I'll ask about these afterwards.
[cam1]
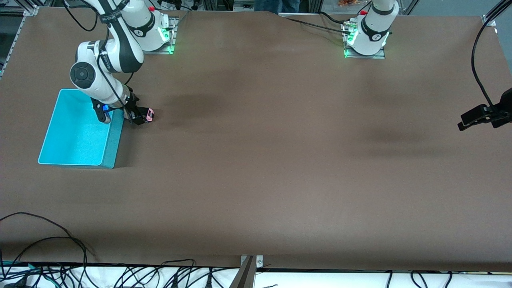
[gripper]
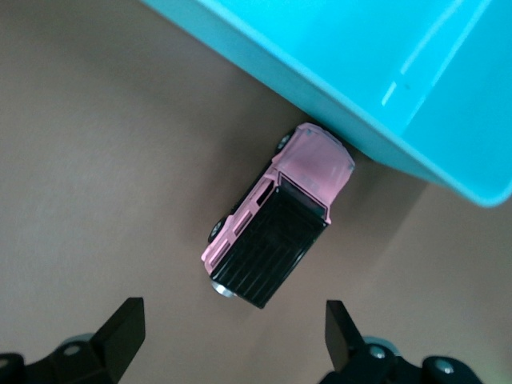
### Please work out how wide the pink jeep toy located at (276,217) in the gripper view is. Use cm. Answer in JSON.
{"value_cm": 5.7}

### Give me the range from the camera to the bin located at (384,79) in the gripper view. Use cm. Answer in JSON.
{"value_cm": 22.4}

